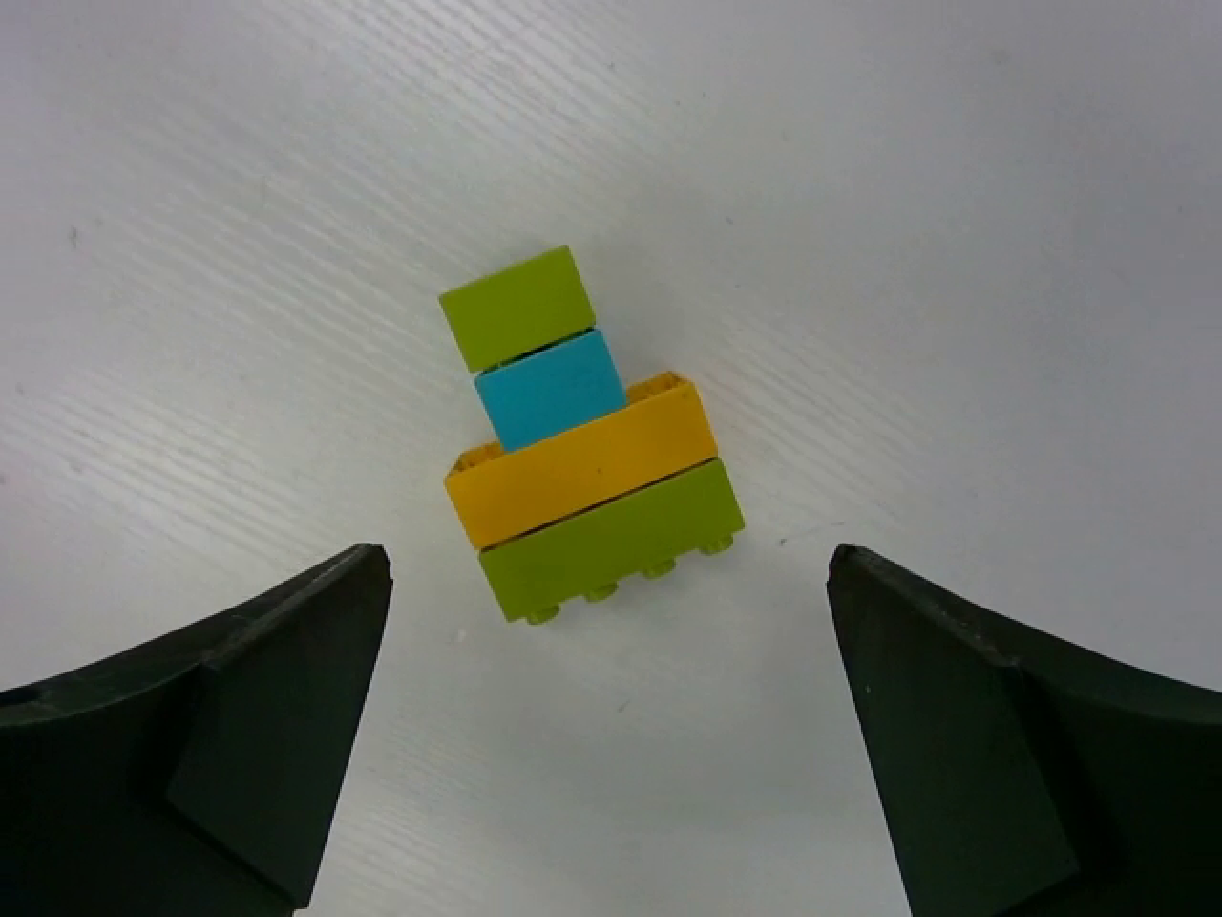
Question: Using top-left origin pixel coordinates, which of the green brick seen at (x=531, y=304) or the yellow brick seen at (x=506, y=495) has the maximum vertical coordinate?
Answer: the yellow brick

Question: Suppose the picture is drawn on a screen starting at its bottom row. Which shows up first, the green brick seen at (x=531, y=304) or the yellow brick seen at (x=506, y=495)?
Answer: the yellow brick

